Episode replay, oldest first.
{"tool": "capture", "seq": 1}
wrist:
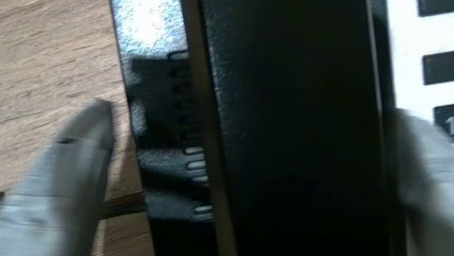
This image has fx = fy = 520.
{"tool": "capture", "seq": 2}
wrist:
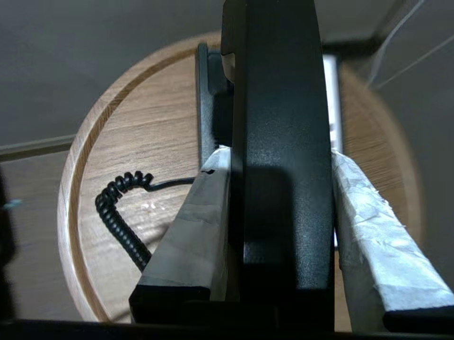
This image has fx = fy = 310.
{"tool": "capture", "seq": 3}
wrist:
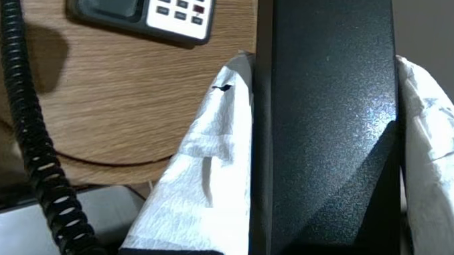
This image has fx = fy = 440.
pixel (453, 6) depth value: 0.79 meters
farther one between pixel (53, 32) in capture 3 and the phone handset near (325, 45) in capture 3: pixel (53, 32) in capture 3
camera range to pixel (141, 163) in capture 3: 0.47 meters
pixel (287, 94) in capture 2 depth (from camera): 0.11 meters
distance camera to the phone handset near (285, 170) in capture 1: 0.09 meters
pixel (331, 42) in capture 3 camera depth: 0.10 meters
